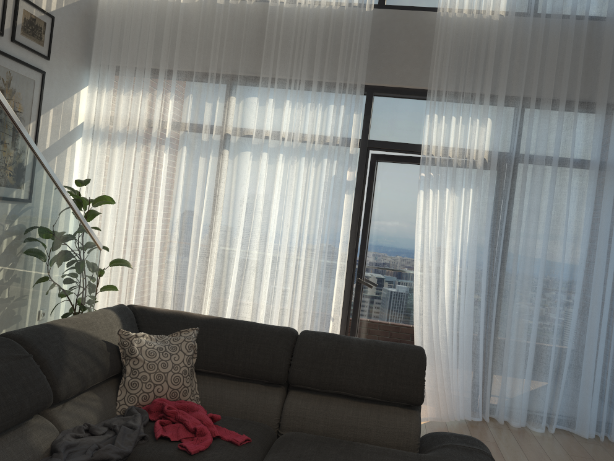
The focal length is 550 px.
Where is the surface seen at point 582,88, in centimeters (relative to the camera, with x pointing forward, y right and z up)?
(413, 209, 107)

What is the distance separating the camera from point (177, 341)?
263 centimetres

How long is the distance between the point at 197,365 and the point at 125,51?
3.00 meters

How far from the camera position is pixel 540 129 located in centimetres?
404

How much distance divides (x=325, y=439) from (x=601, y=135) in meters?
3.07

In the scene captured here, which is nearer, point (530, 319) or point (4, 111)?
point (4, 111)

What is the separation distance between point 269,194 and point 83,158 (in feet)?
5.30

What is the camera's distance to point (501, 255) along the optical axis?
418 cm

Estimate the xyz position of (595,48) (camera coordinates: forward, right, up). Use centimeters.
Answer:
(410, 217, 137)

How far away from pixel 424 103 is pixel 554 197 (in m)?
1.25

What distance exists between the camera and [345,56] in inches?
168

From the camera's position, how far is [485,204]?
4.08 meters

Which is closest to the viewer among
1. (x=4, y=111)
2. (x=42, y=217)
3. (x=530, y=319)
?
(x=4, y=111)

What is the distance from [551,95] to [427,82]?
92cm

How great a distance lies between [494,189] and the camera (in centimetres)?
406

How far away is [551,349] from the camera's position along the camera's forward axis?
13.0ft

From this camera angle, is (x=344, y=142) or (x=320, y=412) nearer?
(x=320, y=412)

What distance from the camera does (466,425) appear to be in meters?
3.97

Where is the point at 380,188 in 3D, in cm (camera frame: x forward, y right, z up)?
(469, 63, 36)

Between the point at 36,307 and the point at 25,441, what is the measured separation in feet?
2.71

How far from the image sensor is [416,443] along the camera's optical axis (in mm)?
2455

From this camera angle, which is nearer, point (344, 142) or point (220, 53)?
point (344, 142)

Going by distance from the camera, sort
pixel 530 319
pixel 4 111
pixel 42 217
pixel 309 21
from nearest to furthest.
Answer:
pixel 4 111
pixel 42 217
pixel 530 319
pixel 309 21
